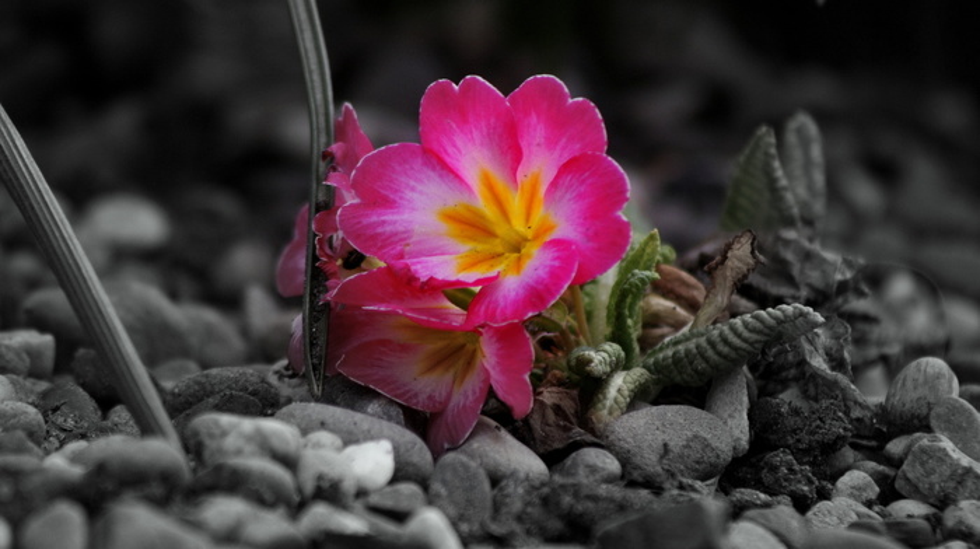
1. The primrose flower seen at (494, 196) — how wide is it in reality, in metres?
roughly 0.04 metres
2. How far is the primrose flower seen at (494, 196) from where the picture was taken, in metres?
Its depth is about 0.22 metres.
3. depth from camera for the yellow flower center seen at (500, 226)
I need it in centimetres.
Its depth is about 22 centimetres.
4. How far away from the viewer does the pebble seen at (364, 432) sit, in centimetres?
The pebble seen at (364, 432) sits about 21 centimetres away.
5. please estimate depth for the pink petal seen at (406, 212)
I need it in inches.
The camera is 9 inches from the pink petal seen at (406, 212).
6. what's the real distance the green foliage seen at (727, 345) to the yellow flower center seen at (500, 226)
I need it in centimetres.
Close to 3 centimetres.
